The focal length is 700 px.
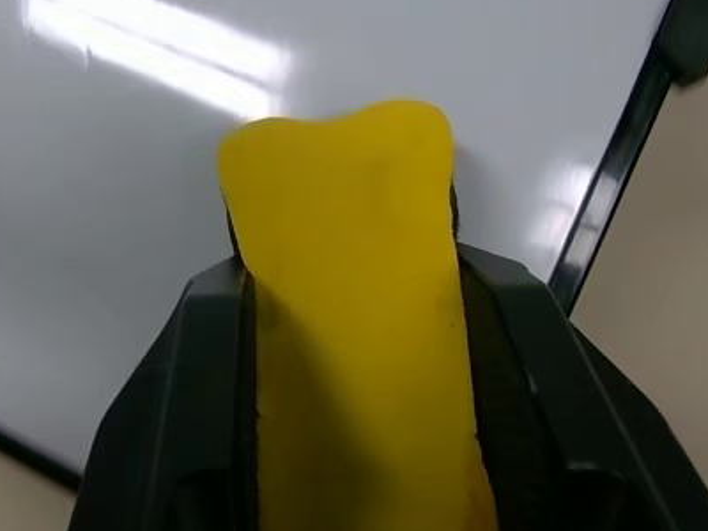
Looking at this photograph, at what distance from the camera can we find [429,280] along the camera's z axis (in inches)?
3.56

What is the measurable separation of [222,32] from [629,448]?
3.63 inches

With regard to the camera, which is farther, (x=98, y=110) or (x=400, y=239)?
(x=98, y=110)

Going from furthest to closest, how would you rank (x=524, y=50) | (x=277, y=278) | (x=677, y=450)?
(x=524, y=50), (x=277, y=278), (x=677, y=450)

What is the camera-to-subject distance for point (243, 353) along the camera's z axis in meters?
0.07

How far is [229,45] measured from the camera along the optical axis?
12.1 cm

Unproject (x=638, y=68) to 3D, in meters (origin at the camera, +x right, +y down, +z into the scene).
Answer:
(0.047, -0.033, 0.118)

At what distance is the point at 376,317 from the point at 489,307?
0.045 feet

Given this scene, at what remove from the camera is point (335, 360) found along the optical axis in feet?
0.28

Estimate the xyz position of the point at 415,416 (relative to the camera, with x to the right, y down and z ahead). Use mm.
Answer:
(7, 18, 84)

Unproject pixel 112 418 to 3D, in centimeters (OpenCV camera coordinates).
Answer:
(-2.4, 1.5, 6.7)

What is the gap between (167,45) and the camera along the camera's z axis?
0.396 feet

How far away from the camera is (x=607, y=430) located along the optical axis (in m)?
0.07

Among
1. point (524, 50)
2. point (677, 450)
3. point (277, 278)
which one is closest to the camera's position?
point (677, 450)

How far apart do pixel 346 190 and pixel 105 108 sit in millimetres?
54

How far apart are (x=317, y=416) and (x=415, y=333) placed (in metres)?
0.02

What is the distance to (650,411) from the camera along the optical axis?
0.07 metres

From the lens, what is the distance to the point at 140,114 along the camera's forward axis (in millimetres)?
121

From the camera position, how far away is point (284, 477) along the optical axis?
83 millimetres

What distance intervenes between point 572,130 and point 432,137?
0.104 feet

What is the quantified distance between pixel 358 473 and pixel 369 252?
27mm

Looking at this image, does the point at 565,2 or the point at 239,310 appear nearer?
the point at 239,310

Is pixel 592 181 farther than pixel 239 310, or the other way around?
pixel 592 181
